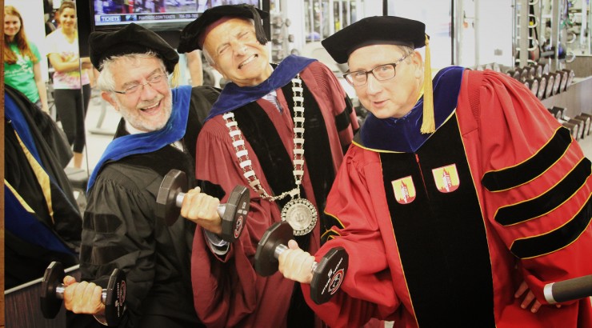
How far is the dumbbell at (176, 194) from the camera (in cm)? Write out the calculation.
Opposite edges: (158, 192), (247, 216)
True size ≈ 34.6 cm
Size in the image = √((247 - 158)² + (216 - 192)²) = 92 px
Focal length ≈ 640 px
Depth = focal length × true size / size in the image = 640 × 34.6 / 92 = 240.7 cm
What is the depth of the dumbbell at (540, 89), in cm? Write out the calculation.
Opposite edges: (543, 76), (539, 99)
True size ≈ 27.9 cm
Size in the image = √((543 - 539)² + (99 - 76)²) = 23 px
Depth = focal length × true size / size in the image = 640 × 27.9 / 23 = 776.3 cm
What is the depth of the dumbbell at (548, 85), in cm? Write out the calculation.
Opposite edges: (551, 73), (545, 98)
True size ≈ 31.3 cm
Size in the image = √((551 - 545)² + (98 - 73)²) = 26 px
Depth = focal length × true size / size in the image = 640 × 31.3 / 26 = 770.5 cm
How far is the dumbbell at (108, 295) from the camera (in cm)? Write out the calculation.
Opposite edges: (41, 289), (126, 298)
True size ≈ 34.7 cm
Size in the image = √((126 - 41)² + (298 - 289)²) = 85 px
Depth = focal length × true size / size in the image = 640 × 34.7 / 85 = 261.3 cm
